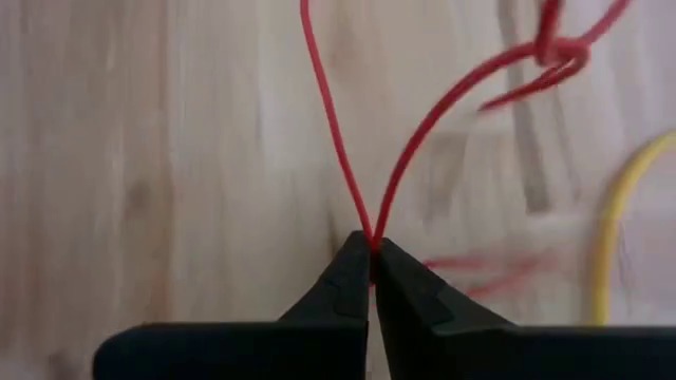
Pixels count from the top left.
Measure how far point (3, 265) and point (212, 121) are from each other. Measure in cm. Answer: 7.4
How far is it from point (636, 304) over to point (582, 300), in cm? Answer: 2.1
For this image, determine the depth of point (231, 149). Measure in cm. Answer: 11.1
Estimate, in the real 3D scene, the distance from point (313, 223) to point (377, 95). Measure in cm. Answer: 5.0
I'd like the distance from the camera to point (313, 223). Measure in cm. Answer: 11.1
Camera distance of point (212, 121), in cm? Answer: 11.2
